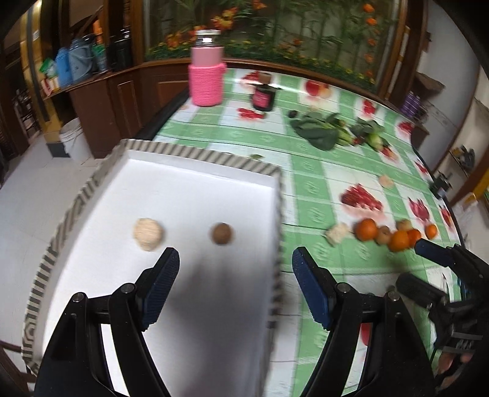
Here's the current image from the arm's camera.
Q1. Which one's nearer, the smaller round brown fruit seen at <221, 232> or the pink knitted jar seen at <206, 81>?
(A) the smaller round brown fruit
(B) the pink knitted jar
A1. (A) the smaller round brown fruit

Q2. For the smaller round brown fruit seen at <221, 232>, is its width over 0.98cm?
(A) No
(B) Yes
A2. (B) Yes

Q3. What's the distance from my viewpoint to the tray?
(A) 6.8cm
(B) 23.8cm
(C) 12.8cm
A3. (C) 12.8cm

